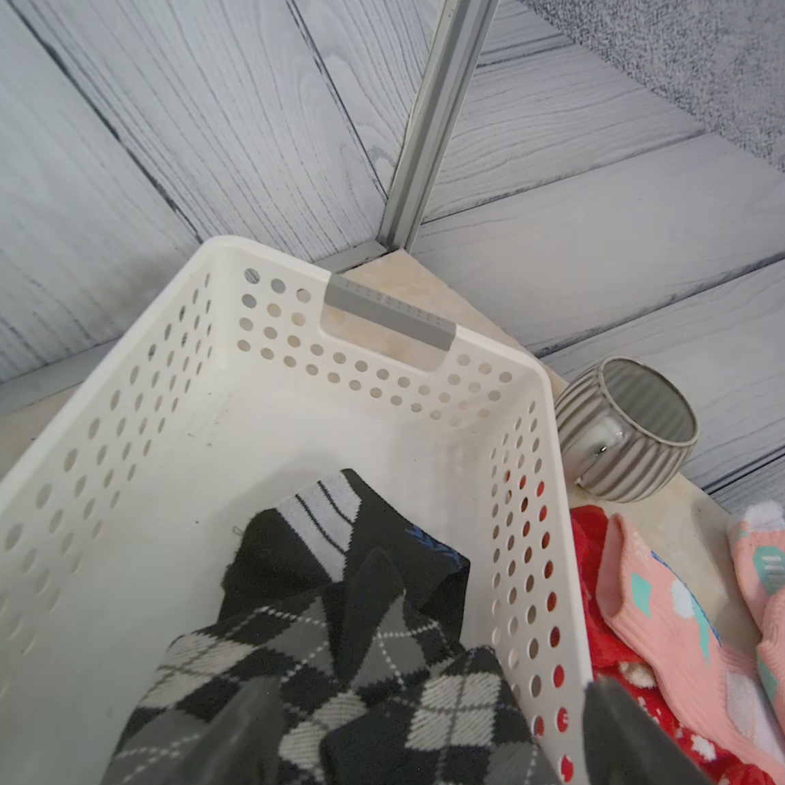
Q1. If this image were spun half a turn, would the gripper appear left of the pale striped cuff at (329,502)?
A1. yes

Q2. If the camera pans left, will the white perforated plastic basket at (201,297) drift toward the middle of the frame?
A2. yes

